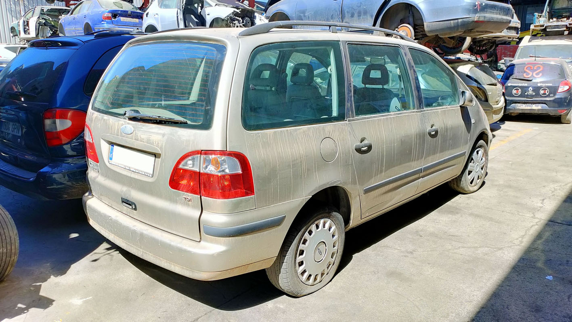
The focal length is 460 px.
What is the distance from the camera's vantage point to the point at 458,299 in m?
3.15

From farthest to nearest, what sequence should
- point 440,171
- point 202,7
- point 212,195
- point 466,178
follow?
point 202,7 > point 466,178 > point 440,171 > point 212,195

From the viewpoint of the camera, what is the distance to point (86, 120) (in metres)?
3.44

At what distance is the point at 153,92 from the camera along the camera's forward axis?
9.71ft

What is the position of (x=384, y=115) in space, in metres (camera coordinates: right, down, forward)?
(0.76, -0.35, 3.56)

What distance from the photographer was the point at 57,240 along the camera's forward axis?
4.00 metres

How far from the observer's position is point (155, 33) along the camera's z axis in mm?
3316

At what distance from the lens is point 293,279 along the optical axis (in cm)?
304

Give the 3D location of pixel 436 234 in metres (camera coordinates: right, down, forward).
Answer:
(1.41, 0.68, 4.28)

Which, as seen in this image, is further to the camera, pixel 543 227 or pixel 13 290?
pixel 543 227

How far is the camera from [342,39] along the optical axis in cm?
334

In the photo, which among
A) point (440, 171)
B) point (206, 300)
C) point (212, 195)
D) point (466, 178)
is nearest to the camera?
point (212, 195)

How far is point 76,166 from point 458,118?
3550 millimetres

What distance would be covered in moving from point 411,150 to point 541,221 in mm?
1842

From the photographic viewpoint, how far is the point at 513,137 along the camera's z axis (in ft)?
29.6

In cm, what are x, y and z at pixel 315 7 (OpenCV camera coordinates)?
(58, -299, 896)

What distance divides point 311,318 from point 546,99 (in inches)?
373

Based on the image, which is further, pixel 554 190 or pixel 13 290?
pixel 554 190

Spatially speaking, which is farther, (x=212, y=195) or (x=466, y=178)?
(x=466, y=178)

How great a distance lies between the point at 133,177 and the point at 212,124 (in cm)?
72

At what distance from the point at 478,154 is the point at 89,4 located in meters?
12.5

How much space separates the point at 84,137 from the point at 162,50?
103cm

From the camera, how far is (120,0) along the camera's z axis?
14258 millimetres
